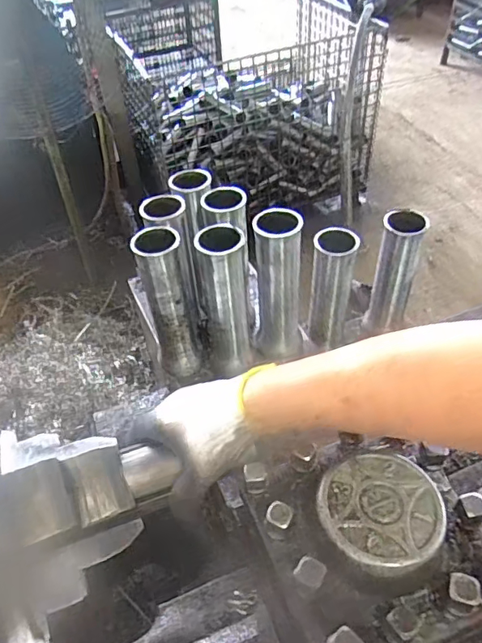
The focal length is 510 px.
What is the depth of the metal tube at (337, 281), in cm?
64.2
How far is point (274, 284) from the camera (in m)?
0.57
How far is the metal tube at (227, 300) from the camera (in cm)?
57.6
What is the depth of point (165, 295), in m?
0.56
